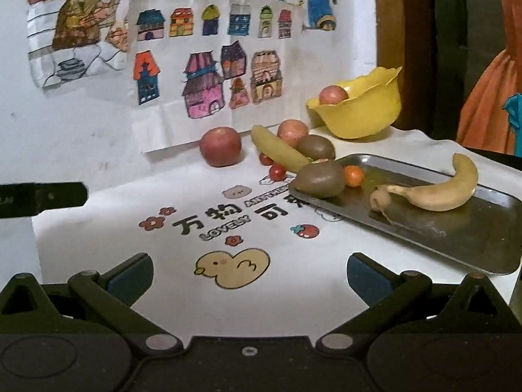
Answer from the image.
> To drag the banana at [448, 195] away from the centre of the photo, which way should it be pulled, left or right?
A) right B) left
A)
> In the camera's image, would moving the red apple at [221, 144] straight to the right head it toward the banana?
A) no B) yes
B)
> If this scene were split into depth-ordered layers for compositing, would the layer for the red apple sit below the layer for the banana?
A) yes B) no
A)
